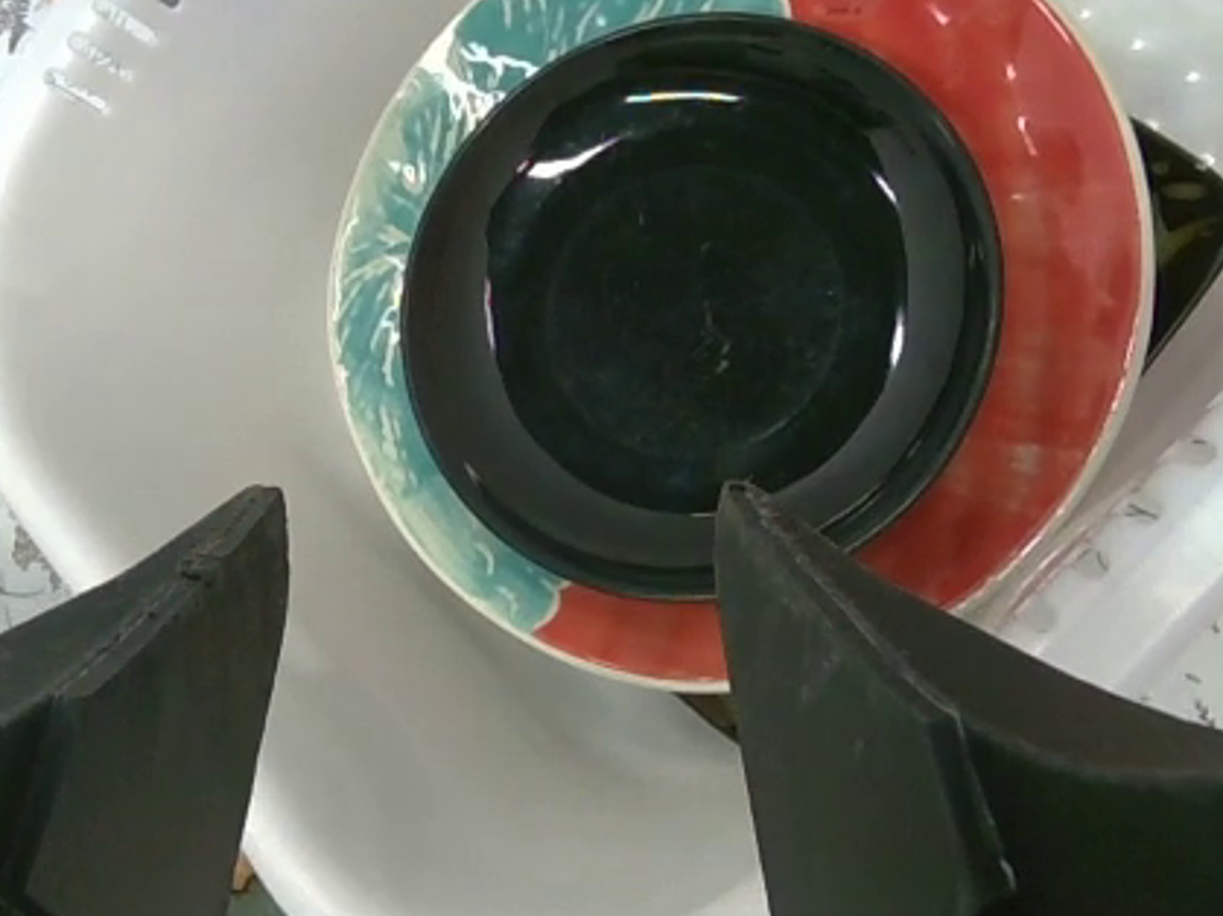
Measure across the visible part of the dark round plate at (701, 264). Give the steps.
Actual span ≈ 14.7 cm
Edge pixels: (414, 402), (986, 200)
Span in pixels = sqrt((986 - 414)^2 + (402 - 200)^2) = 607 px
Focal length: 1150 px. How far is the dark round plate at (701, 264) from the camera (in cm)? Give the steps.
Depth = focal length * actual span / span in pixels = 1150 * 14.7 / 607 = 27.9 cm
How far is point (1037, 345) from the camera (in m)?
0.272
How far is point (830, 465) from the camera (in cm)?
26.2
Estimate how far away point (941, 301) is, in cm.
26.2
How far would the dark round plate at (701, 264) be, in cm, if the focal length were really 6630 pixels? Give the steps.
Depth = focal length * actual span / span in pixels = 6630 * 14.7 / 607 = 160.6 cm
